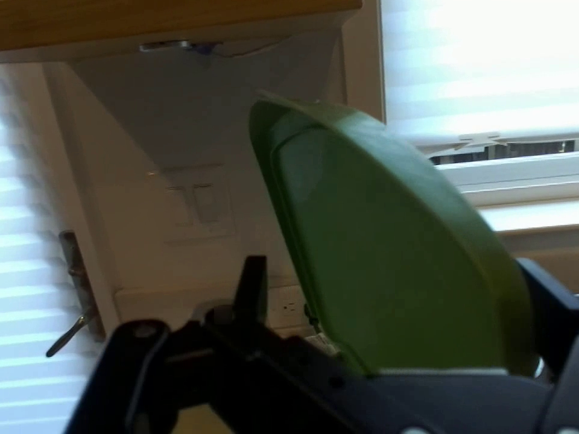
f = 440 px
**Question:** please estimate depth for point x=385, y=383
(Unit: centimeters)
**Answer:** ~9.4 cm

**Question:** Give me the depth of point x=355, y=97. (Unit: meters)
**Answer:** ~0.634 m

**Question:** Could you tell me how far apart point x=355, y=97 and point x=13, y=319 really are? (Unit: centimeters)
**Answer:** ~76.1 cm

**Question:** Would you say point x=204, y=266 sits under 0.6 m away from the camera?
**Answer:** no

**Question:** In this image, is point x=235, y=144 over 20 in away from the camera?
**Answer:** yes

